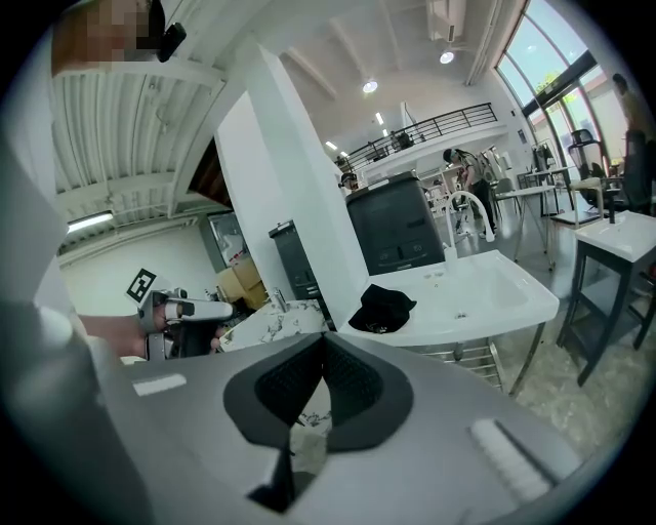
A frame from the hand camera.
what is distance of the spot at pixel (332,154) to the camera 5.11 m
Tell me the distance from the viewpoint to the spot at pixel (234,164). 1.36 m
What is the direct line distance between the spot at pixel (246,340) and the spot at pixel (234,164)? 1.68 m
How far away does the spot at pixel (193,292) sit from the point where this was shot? 2.30 m
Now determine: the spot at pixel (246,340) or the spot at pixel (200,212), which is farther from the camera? the spot at pixel (200,212)
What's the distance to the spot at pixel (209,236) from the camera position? 2.00 m
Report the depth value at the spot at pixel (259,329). 0.99 m
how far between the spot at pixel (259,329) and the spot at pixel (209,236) 1.82 m
